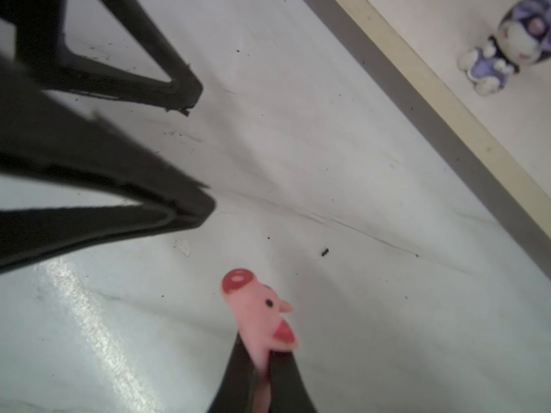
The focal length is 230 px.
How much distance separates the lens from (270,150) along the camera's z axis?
0.634 feet

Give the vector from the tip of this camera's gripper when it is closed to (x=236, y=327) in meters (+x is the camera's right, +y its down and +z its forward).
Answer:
(-0.019, 0.030, 0.062)

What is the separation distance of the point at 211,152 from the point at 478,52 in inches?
7.74

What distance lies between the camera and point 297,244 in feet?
0.596

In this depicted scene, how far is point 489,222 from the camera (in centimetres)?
23.4

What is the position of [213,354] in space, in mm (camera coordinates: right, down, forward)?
(-41, 89, 152)

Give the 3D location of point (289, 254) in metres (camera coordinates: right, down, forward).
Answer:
(0.009, 0.034, 0.178)

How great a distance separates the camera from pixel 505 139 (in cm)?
16.5

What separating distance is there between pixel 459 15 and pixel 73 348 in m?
0.349

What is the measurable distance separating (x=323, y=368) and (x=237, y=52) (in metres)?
0.252

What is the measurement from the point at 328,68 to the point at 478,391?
0.920 ft

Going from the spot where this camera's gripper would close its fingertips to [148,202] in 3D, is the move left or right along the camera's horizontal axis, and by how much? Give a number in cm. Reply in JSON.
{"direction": "left", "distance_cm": 2.7}

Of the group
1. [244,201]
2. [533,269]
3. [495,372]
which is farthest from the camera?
[533,269]

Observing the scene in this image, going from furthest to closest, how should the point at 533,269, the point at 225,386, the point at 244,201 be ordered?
1. the point at 533,269
2. the point at 244,201
3. the point at 225,386

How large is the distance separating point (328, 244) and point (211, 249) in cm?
9.0

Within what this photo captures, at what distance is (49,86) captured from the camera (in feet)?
0.316

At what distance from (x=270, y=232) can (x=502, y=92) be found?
0.638 ft

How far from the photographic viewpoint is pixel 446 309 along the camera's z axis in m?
0.202

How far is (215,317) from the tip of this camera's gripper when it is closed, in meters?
0.073

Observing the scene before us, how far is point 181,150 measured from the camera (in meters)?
0.174

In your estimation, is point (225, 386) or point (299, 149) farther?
point (299, 149)

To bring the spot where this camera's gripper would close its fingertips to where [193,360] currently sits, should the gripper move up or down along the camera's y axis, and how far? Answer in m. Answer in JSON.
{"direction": "down", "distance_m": 0.046}

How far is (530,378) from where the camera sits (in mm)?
207

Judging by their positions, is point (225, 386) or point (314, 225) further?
point (314, 225)

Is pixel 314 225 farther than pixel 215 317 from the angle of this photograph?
Yes

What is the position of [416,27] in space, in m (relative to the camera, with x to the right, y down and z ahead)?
(0.103, -0.123, 0.171)

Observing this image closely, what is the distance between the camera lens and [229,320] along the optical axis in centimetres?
15.8
